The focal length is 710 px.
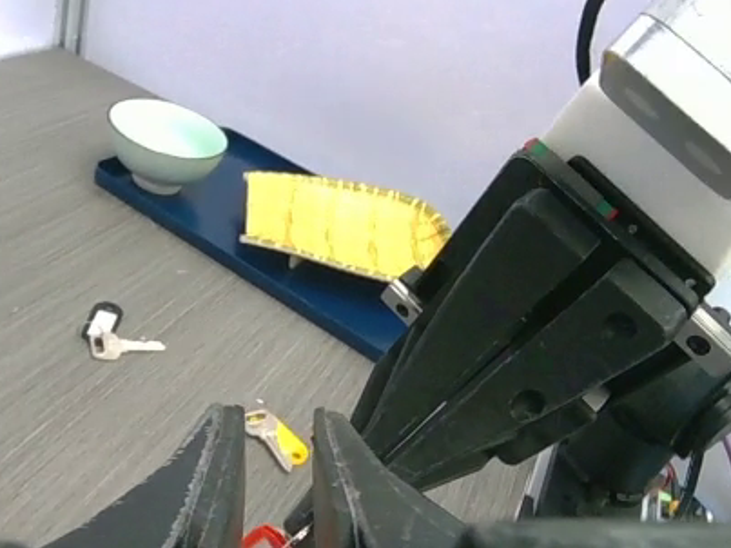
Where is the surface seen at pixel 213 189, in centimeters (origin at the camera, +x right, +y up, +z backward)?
(-15.2, 8.3, -70.7)

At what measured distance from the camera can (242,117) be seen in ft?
2.857

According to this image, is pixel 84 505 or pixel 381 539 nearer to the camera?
pixel 381 539

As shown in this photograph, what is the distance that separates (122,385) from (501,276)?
0.337 meters

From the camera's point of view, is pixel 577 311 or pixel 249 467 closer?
pixel 577 311

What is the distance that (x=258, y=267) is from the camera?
2.029 ft

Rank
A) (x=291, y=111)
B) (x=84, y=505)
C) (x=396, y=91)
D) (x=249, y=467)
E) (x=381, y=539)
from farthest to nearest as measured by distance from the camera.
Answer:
1. (x=291, y=111)
2. (x=396, y=91)
3. (x=249, y=467)
4. (x=84, y=505)
5. (x=381, y=539)

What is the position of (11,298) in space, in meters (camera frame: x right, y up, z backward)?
(-0.252, -0.017, -0.486)

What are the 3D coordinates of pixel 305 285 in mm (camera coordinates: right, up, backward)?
(-53, -11, -617)

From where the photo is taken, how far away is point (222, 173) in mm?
742

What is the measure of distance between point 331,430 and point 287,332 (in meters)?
0.443

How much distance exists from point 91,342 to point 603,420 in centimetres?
36.1

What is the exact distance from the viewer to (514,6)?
0.722 m

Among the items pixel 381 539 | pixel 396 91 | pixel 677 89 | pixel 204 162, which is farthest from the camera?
pixel 396 91

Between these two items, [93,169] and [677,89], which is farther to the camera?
[93,169]

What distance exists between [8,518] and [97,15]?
28.75 inches

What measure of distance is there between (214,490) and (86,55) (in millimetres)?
955

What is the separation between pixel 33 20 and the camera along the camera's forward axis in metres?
0.868

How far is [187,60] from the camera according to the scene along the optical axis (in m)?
0.872

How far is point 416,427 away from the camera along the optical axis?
20.5 cm

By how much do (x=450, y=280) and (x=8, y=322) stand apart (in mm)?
364

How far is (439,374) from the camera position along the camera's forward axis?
201 millimetres

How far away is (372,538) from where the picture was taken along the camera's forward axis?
0.079m
